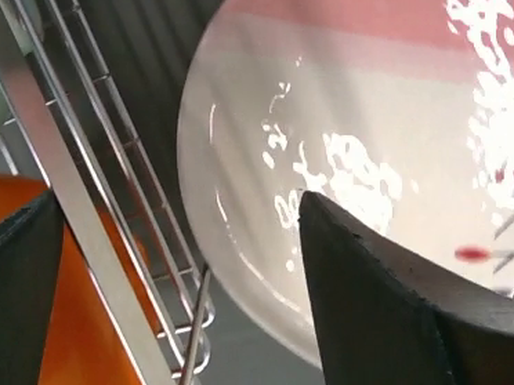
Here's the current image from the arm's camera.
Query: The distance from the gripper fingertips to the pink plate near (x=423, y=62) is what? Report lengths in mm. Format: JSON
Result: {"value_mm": 120}
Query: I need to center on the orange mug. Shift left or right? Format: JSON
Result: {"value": "left"}
